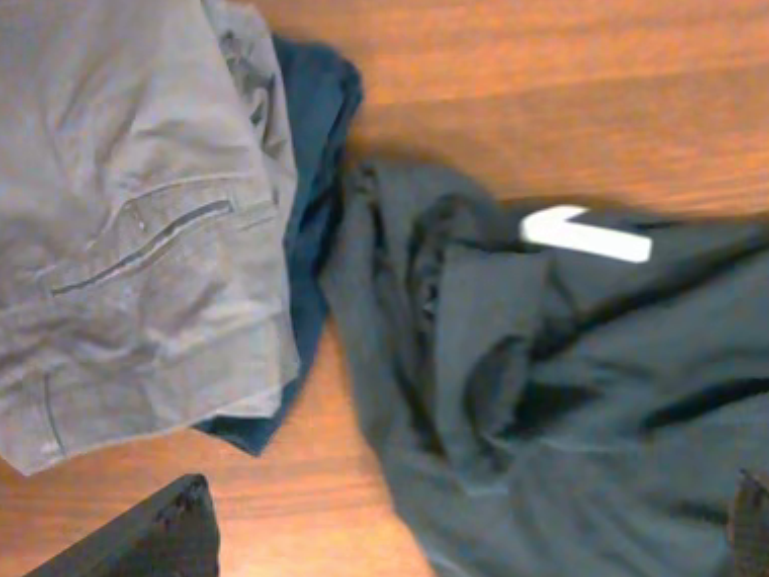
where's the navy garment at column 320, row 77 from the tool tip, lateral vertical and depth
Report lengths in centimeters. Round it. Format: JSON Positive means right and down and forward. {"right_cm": -10, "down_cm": 0, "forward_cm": 36}
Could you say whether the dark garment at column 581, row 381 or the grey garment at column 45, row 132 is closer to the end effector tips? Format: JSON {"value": "dark garment"}
